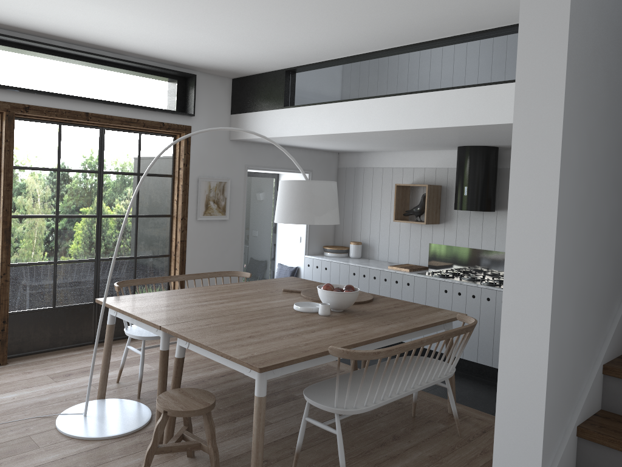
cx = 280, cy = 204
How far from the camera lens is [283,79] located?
5493 mm

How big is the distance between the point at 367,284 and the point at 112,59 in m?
3.72

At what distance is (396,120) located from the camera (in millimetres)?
4478

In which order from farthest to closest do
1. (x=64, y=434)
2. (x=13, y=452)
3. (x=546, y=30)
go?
1. (x=64, y=434)
2. (x=13, y=452)
3. (x=546, y=30)

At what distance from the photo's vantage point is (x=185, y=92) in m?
5.84

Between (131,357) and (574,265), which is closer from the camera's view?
(574,265)

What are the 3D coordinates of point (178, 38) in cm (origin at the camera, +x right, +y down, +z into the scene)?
(-86, -140, 451)

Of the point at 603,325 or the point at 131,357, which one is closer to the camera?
the point at 603,325

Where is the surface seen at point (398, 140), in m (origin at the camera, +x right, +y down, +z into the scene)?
(1.19, -0.64, 5.38)

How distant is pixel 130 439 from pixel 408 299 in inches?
138

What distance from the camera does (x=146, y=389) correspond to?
13.9ft

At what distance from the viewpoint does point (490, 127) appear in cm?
408

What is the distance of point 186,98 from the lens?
19.1 ft

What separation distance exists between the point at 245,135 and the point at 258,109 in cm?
34

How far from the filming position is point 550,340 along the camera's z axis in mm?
1896

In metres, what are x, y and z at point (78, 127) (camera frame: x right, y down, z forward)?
(-1.92, -0.73, 5.10)

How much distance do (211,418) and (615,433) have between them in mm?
1879

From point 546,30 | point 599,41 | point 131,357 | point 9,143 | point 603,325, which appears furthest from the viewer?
point 131,357

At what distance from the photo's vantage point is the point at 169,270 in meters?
5.86

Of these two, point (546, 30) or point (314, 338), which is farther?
point (314, 338)

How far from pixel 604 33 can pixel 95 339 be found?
490cm

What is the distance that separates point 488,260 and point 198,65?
3.74 meters

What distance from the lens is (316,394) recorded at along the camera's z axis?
3.06m
